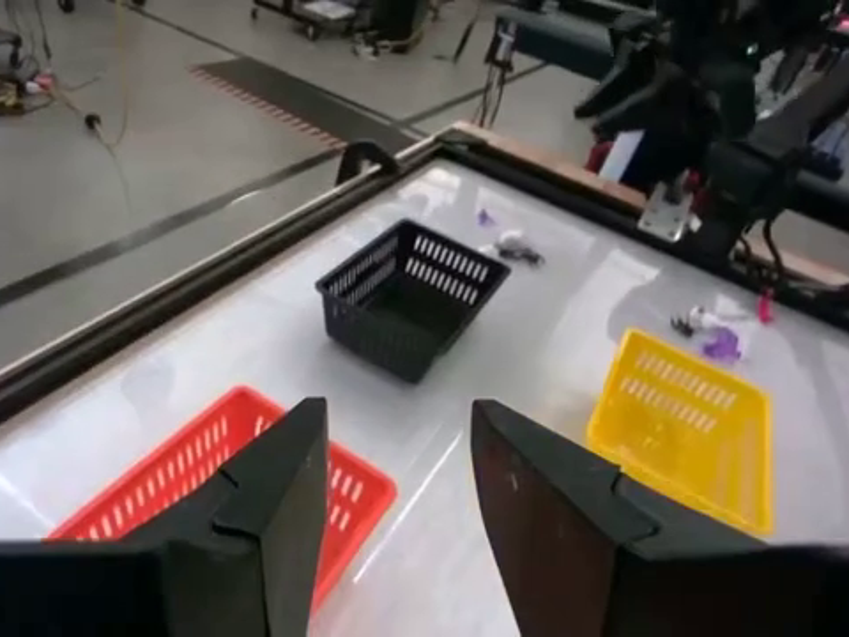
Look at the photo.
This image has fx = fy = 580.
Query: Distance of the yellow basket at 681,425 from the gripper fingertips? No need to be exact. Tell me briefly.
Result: Distance is 0.44 metres.
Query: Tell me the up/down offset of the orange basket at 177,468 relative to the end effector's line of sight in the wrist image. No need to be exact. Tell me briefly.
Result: Moving 0.12 metres down aligns it.
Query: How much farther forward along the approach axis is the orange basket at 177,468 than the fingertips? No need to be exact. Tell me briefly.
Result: Looks like 0.17 metres.
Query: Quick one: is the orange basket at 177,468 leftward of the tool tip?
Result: yes
